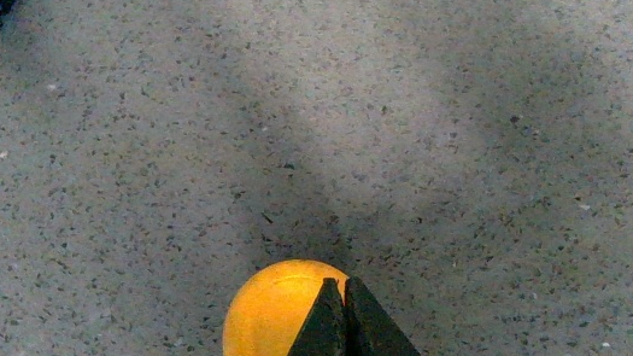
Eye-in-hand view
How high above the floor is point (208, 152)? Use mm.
0 millimeters.
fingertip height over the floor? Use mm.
89 millimeters.
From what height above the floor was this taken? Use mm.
191 millimeters.
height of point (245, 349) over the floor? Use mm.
72 millimeters.
